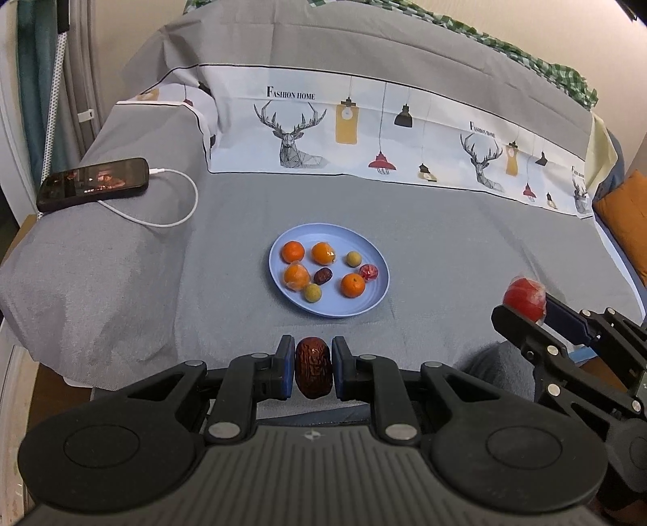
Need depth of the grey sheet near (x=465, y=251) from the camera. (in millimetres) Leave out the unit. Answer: 594
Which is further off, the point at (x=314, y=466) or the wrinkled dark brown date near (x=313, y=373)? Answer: wrinkled dark brown date near (x=313, y=373)
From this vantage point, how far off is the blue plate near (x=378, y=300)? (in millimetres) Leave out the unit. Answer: 446
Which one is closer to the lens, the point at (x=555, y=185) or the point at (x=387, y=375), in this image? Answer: point at (x=387, y=375)
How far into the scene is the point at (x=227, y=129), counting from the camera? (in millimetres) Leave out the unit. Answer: 654
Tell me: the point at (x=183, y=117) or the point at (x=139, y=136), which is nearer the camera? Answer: point at (x=139, y=136)
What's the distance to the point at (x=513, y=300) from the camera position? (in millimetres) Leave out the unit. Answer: 154
